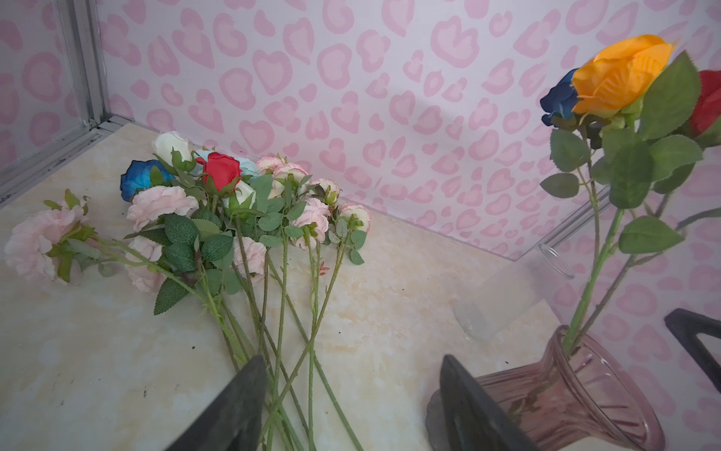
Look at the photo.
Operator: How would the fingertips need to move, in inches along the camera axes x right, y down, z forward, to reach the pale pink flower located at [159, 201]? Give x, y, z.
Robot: (-9.0, -3.1, 8.2)
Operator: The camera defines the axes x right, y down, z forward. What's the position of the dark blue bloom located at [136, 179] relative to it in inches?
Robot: (-12.0, -2.4, 14.1)
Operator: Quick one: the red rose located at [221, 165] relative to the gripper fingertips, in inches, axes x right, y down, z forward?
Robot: (-7.2, -5.1, 10.4)
